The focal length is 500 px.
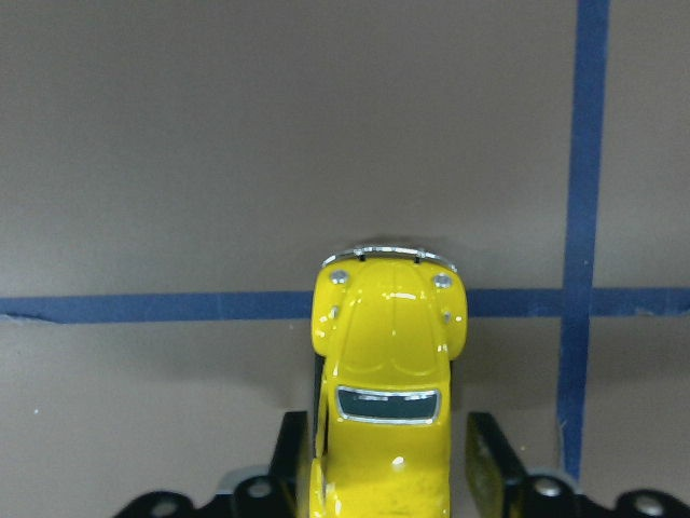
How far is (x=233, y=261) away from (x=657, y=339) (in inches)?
5.83

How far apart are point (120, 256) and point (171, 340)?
0.110 ft

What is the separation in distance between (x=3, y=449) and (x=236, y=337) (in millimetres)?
98

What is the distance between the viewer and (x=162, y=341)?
174 mm

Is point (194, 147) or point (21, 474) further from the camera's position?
point (21, 474)

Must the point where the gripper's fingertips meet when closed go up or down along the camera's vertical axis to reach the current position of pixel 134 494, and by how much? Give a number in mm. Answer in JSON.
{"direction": "down", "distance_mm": 29}

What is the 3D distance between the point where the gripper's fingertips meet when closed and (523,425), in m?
0.053

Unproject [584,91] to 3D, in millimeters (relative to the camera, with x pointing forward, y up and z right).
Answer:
(158, 53, 75)

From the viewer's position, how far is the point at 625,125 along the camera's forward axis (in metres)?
0.160

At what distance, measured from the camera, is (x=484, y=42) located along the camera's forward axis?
15.6 cm

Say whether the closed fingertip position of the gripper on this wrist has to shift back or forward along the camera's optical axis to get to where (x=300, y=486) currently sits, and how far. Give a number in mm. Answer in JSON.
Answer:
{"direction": "back", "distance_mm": 28}

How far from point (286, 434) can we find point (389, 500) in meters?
0.034

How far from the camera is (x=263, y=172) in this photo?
0.164 m

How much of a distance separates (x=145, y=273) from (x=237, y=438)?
0.221 ft

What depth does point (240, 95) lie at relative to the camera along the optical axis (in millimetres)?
160

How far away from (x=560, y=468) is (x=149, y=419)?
150 mm

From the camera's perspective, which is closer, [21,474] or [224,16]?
[224,16]

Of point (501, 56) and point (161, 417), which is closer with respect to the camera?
point (501, 56)

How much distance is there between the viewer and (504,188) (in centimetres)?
16.4

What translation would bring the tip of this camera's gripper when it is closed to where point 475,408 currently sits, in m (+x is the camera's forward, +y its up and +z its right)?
(0.017, 0.005, 0.033)

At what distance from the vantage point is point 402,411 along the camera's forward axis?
0.138 m

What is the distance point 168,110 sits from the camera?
6.32 inches

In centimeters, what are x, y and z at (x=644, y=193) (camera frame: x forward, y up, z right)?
(16.3, 2.1, 9.7)

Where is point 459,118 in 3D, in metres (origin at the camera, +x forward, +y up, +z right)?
(0.160, 0.045, 0.035)

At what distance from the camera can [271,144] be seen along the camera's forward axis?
6.38 inches
